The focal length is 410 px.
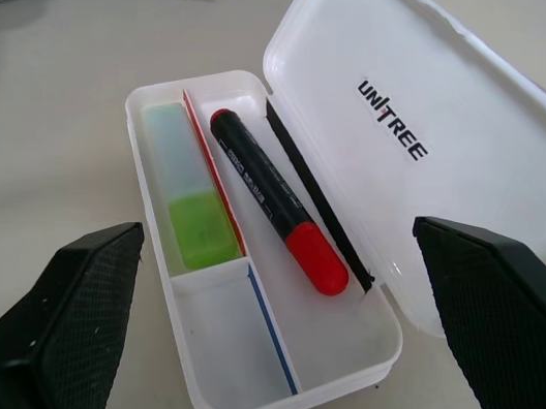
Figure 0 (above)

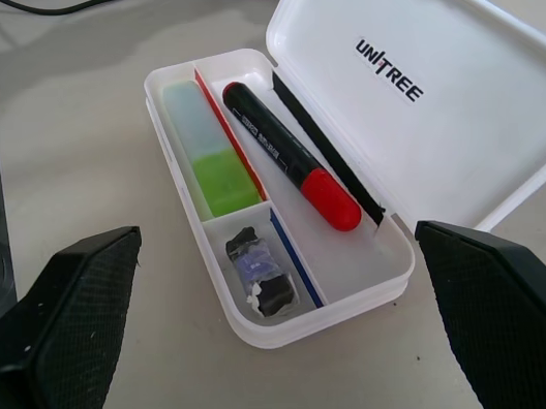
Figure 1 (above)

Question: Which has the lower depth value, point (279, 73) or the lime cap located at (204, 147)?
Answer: Of point (279, 73) and the lime cap located at (204, 147), nearest the camera position is the lime cap located at (204, 147).

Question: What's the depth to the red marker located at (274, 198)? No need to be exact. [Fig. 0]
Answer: From where the picture was taken, the red marker located at (274, 198) is about 21 centimetres away.

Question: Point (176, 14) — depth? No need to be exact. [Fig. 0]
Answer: The distance from the camera to point (176, 14) comes out to 34 centimetres.

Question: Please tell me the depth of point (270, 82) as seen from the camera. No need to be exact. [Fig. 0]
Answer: The depth of point (270, 82) is 26 centimetres.

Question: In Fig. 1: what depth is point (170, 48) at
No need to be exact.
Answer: From where the picture was taken, point (170, 48) is about 32 centimetres away.

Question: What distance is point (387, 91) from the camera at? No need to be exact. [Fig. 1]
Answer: Relative to the camera, point (387, 91) sits at a depth of 21 centimetres.

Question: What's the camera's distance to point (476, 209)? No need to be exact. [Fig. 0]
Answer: Measured from the camera, point (476, 209) is 16 centimetres away.

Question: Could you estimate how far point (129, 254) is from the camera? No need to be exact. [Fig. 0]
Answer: The depth of point (129, 254) is 9 centimetres.

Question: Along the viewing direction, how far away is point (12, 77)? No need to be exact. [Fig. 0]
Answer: From where the picture was taken, point (12, 77) is about 27 centimetres away.

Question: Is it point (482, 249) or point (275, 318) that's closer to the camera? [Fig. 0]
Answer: Of point (482, 249) and point (275, 318), the one in front from the camera's view is point (482, 249).

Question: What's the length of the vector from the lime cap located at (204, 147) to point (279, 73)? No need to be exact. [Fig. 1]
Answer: The lime cap located at (204, 147) and point (279, 73) are 8 centimetres apart.

